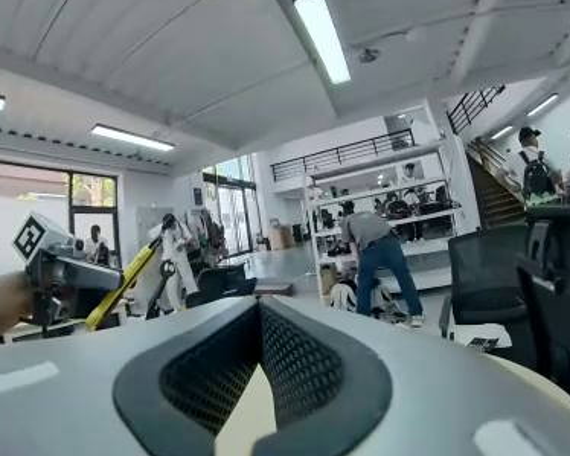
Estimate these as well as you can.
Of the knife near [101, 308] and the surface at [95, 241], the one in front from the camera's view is the knife near [101, 308].
